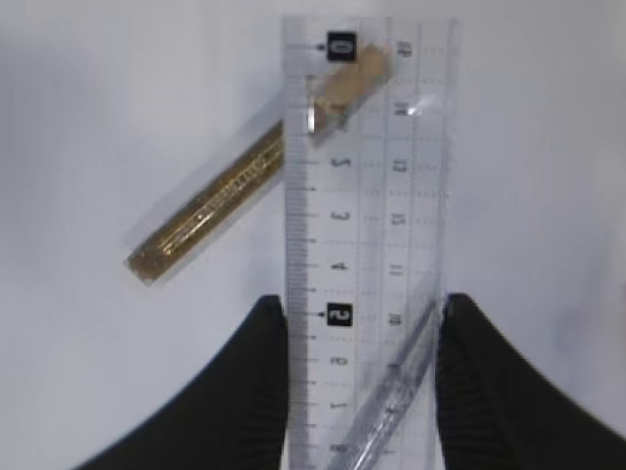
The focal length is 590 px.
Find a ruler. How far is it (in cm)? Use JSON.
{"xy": [367, 186], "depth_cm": 10.7}
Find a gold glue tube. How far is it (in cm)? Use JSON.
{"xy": [352, 82], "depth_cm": 10.2}
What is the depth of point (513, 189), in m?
0.25
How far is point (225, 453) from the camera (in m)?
0.07
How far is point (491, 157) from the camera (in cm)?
24.8
